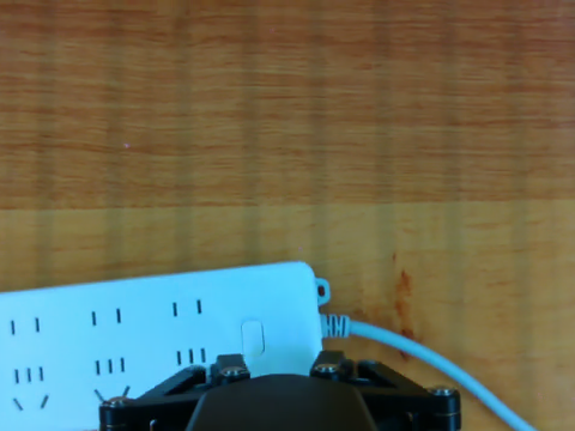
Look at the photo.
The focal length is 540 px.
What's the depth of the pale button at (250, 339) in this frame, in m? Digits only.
0.287
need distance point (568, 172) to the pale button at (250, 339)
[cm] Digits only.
21.3
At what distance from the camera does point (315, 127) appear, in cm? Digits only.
32.5
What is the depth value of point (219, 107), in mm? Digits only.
323
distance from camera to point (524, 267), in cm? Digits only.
32.3
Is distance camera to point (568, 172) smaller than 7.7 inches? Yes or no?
no
